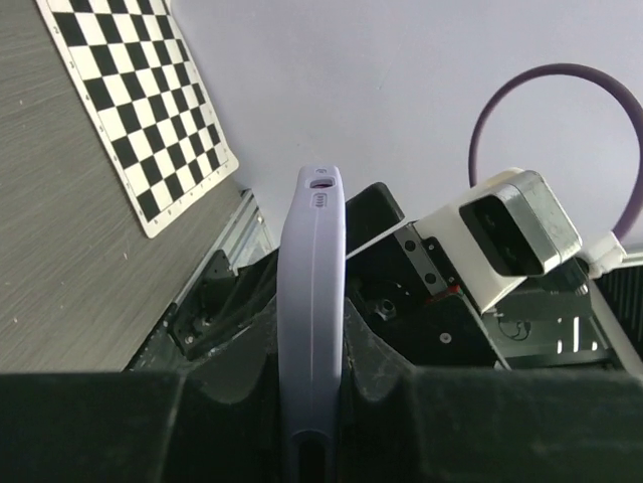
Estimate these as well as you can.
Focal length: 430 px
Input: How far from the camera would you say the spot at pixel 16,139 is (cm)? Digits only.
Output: 41
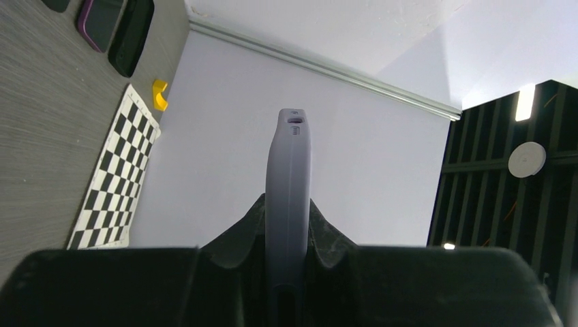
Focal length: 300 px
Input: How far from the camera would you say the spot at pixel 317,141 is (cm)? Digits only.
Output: 94
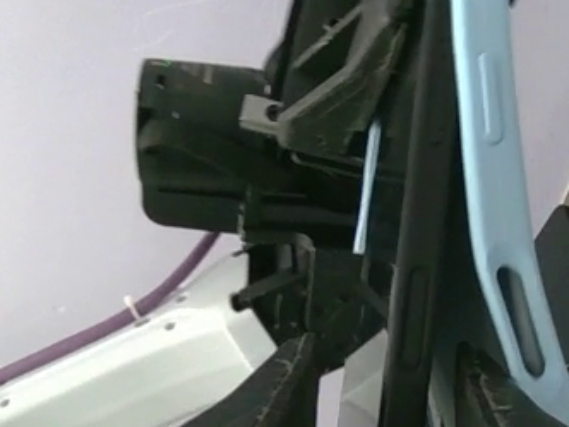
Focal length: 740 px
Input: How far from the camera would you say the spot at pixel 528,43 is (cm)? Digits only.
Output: 71
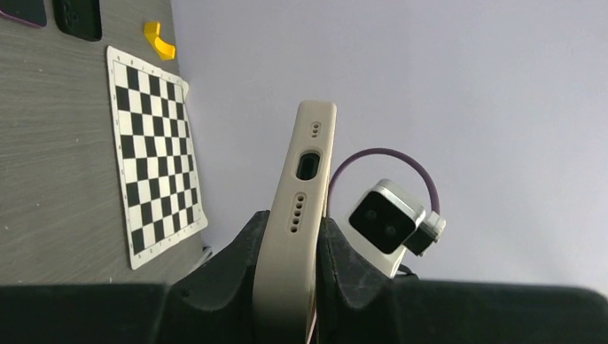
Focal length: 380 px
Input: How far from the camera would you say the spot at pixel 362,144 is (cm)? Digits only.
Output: 87
